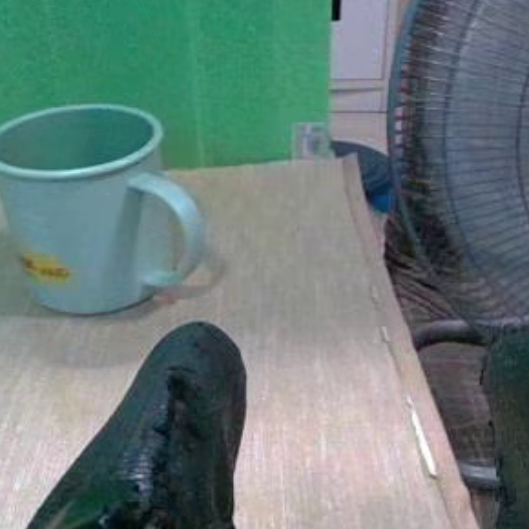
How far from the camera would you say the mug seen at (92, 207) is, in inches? 12.6 in.
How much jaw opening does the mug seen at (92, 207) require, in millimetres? 76 mm.
